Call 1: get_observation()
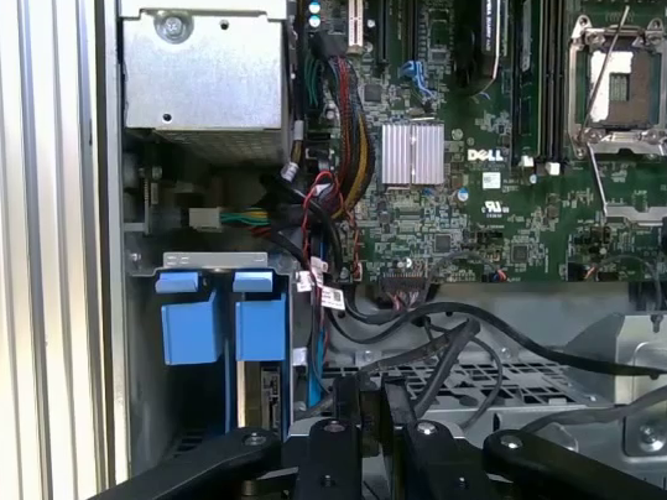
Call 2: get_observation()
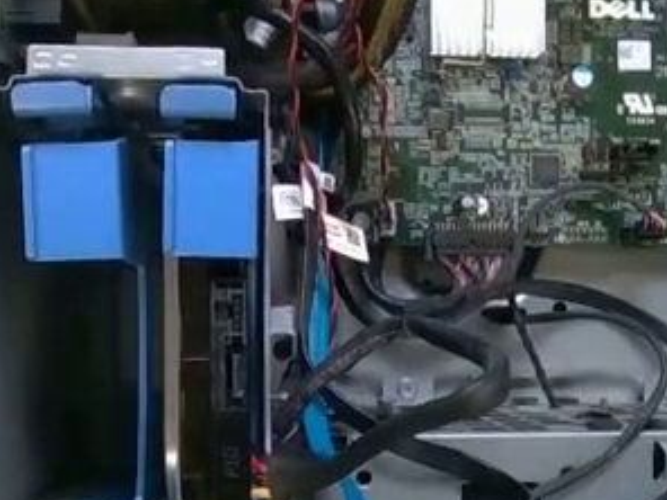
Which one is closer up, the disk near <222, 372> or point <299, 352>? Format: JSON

{"value": "disk near <222, 372>"}

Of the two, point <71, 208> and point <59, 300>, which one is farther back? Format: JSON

{"value": "point <59, 300>"}

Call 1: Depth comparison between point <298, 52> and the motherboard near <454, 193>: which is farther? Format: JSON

{"value": "motherboard near <454, 193>"}

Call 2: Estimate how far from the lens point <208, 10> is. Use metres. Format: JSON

{"value_m": 0.321}

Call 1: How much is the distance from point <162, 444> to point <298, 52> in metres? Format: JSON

{"value_m": 0.241}

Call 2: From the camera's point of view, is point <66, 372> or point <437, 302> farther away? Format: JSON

{"value": "point <437, 302>"}

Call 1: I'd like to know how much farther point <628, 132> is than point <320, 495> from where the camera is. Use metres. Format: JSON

{"value_m": 0.269}

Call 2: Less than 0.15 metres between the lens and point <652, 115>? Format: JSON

{"value": false}

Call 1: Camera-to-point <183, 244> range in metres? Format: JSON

{"value_m": 0.247}

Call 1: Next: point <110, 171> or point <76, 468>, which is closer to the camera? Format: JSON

{"value": "point <110, 171>"}

